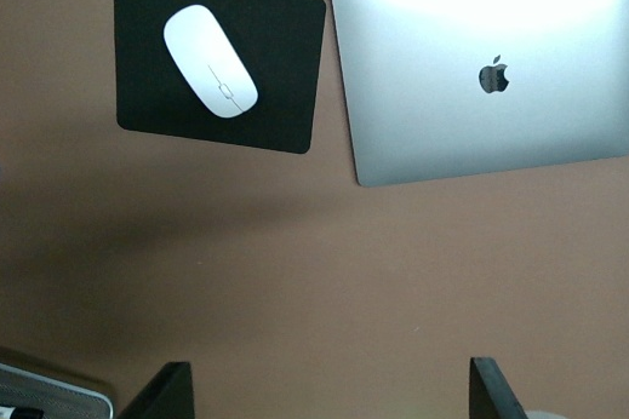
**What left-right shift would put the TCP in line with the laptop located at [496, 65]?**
right: 14.4 cm

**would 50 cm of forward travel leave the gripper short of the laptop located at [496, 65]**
no

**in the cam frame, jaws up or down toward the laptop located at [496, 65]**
up

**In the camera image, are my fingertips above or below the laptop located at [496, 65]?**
below

